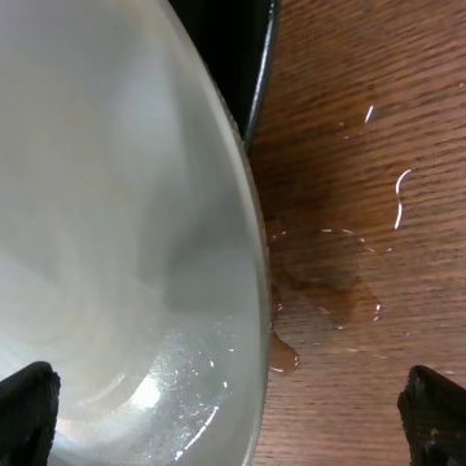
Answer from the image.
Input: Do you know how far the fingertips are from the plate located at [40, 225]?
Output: 0.078 meters
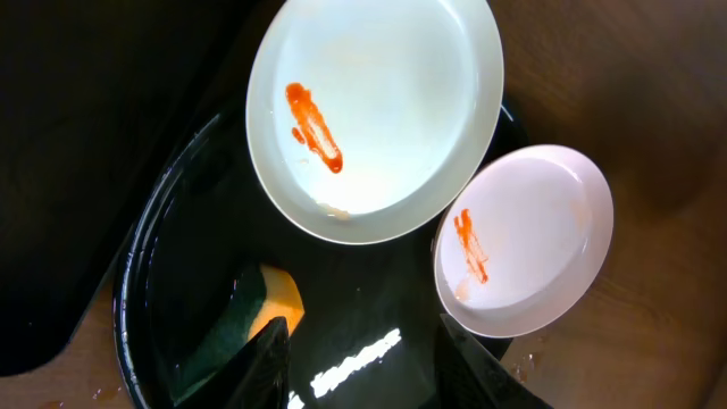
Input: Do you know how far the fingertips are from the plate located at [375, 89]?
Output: 0.197 meters
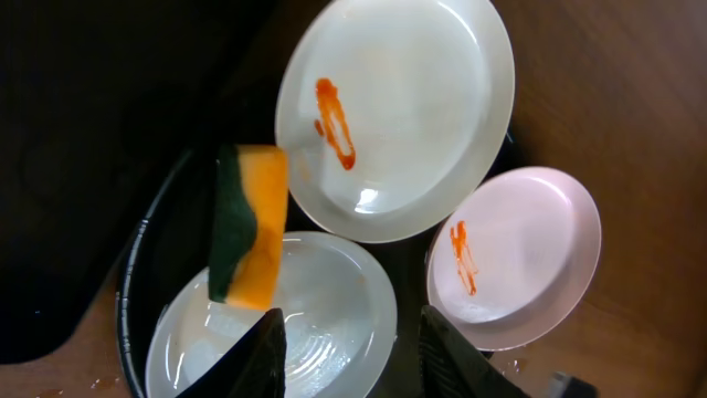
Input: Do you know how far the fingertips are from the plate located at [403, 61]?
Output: 0.208 meters
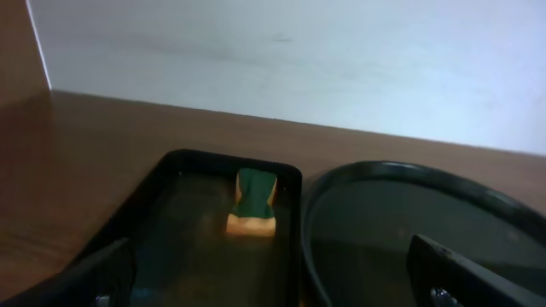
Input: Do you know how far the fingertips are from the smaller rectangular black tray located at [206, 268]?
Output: 0.208 meters
